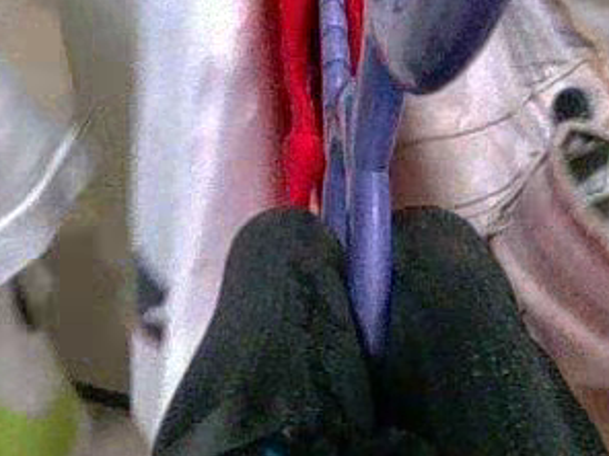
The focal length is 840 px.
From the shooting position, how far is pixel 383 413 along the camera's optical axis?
0.235 ft

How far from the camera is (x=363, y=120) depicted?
0.079 meters

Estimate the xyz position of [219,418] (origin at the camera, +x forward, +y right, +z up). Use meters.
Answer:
(0.063, -0.007, -0.014)

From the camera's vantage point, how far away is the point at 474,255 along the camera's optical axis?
0.079 metres

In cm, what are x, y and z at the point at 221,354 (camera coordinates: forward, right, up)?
(6.9, -0.7, -1.0)

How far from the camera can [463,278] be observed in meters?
0.076

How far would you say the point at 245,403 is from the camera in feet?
0.207

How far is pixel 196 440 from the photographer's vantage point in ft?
0.207

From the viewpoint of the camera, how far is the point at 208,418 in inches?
2.51

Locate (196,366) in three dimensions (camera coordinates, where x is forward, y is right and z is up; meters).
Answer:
(0.070, -0.009, -0.012)

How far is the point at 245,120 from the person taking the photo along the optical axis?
155mm

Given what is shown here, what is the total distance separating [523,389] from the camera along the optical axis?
66mm
